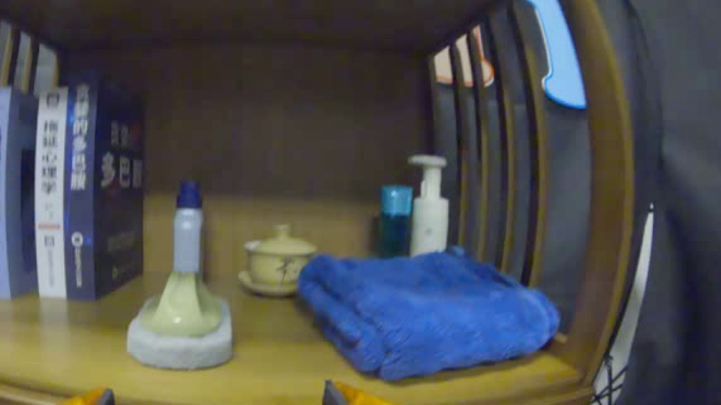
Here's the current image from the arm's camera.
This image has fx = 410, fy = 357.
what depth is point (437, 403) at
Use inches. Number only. 8.8
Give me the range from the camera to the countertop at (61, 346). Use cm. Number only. 21.9
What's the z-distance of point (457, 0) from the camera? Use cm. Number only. 39.9
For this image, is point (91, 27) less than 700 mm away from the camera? Yes
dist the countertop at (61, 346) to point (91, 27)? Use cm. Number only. 43.4
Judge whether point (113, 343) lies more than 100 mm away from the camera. Yes
